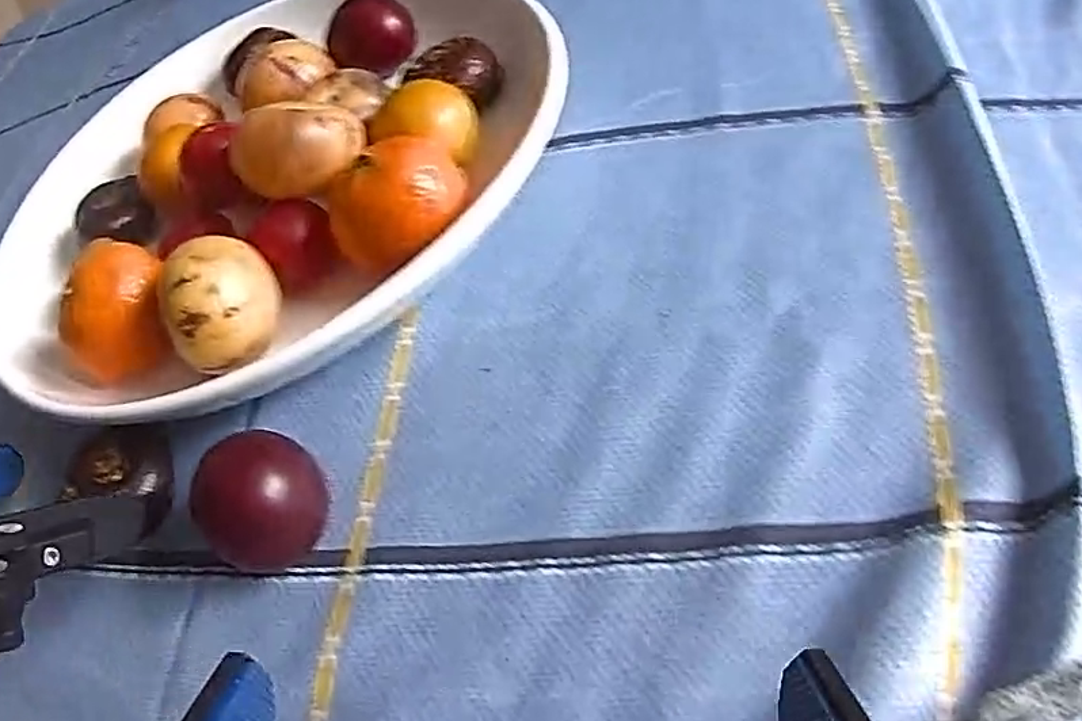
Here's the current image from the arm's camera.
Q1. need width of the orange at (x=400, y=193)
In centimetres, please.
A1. 4.5 centimetres.

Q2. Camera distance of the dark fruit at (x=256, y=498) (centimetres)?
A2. 21.0 centimetres.

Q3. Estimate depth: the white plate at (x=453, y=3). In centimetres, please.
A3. 32.9 centimetres.

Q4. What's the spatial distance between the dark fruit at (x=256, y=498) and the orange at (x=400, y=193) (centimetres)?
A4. 9.7 centimetres.

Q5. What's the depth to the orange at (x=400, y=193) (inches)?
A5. 9.3 inches.

